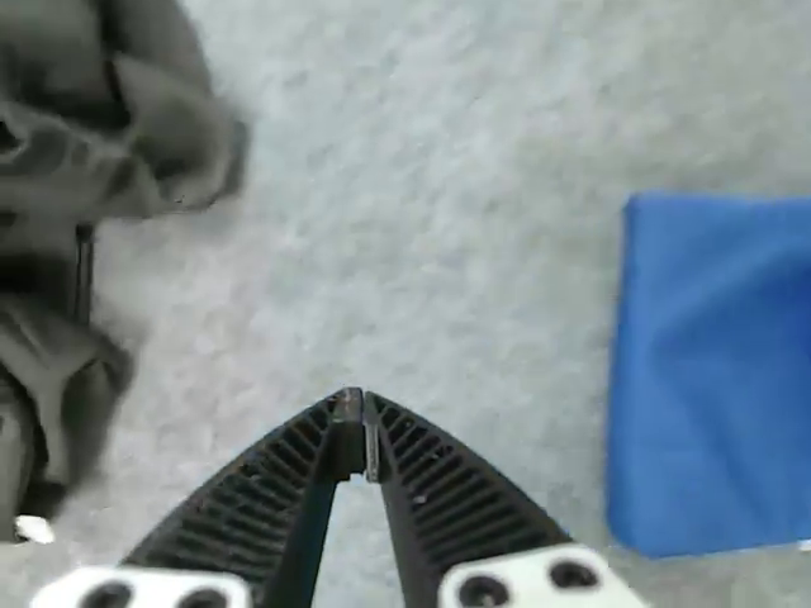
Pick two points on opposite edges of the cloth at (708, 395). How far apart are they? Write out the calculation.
Physical size ~ 14.2 cm
Opposite edges: (708, 196), (708, 551)
Apparent size = 551 - 196 = 355 px
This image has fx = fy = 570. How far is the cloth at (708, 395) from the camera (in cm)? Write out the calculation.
Distance = focal length * physical size / apparent size = 570 * 14.2 / 355 = 22.8 cm
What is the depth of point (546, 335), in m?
0.231
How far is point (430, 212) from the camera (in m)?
0.220
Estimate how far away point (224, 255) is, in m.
0.223
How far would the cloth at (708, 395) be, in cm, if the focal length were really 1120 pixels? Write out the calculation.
Distance = focal length * physical size / apparent size = 1120 * 14.2 / 355 = 44.8 cm
